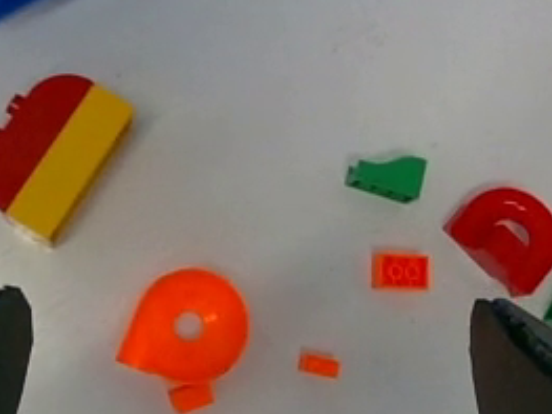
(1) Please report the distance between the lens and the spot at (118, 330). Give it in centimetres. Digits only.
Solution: 35.0
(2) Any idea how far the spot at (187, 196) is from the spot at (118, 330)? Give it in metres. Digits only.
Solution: 0.066
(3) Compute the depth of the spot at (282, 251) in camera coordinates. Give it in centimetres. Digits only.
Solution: 37.1
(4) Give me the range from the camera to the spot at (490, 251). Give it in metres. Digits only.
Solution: 0.378
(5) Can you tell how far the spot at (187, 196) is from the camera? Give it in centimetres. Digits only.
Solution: 36.6
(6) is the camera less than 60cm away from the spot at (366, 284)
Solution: Yes.
